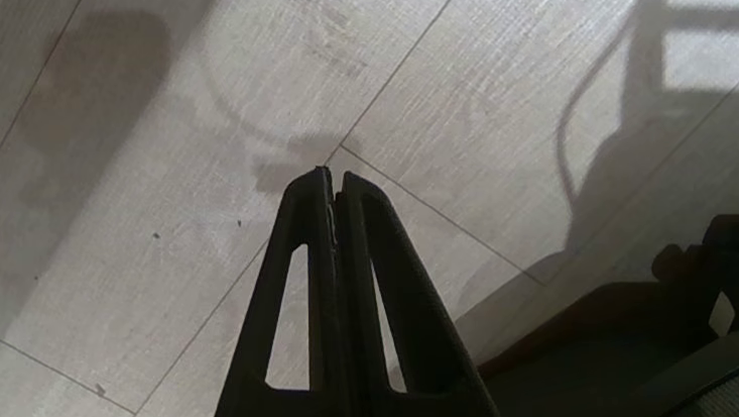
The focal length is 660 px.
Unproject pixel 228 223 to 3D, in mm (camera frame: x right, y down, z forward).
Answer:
(-105, 11, 476)

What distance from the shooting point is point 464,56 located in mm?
452

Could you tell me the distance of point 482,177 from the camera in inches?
19.16

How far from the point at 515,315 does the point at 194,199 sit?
26.6cm

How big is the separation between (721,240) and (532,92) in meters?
0.18

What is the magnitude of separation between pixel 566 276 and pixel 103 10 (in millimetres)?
387

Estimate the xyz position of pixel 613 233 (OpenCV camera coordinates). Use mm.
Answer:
(179, 19, 516)

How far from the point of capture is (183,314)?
1.639 feet

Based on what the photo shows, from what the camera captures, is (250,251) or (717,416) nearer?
(717,416)

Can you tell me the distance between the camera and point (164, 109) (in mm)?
438

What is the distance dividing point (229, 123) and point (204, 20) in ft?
0.23

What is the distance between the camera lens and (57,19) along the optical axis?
0.41m

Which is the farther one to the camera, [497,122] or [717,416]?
[497,122]

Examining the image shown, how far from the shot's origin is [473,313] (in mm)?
528

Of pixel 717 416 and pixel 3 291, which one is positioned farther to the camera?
pixel 3 291

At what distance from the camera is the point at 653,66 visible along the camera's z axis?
0.47 metres

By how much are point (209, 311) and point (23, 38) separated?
0.24 metres

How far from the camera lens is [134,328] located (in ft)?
1.64

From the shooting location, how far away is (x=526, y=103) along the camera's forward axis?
47.0 cm

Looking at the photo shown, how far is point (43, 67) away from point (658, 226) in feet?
1.50

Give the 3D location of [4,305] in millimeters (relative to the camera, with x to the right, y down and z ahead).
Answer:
(-287, 76, 479)
